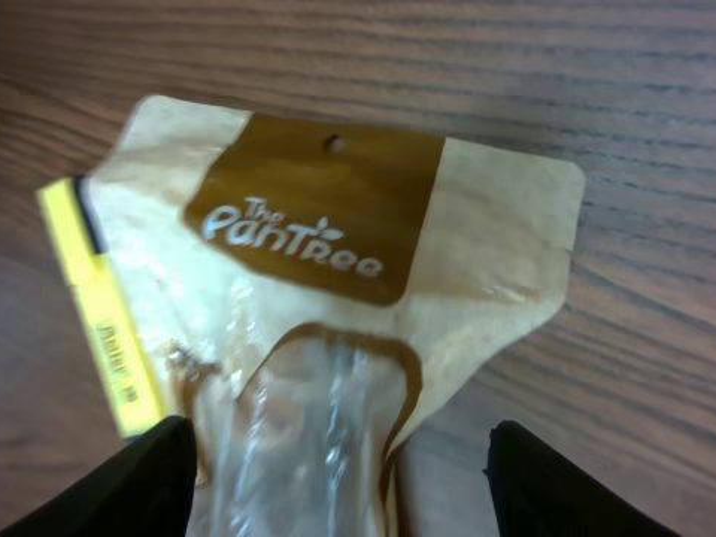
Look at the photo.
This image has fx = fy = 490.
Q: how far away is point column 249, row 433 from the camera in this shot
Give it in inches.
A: 6 in
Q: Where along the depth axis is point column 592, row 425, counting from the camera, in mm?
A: 158 mm
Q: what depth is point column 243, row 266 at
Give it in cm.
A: 14 cm
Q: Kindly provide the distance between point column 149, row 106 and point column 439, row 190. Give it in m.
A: 0.11 m
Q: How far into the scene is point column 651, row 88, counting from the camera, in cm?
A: 14 cm
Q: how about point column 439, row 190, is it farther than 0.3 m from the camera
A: No
